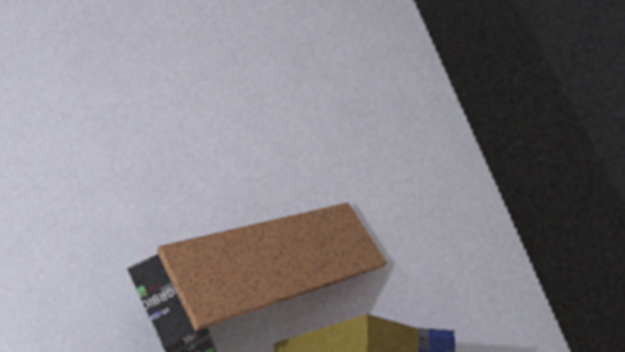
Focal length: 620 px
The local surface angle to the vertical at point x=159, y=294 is 90°.
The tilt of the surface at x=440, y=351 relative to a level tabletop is 0°.
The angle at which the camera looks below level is 61°.
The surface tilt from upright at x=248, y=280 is 63°.
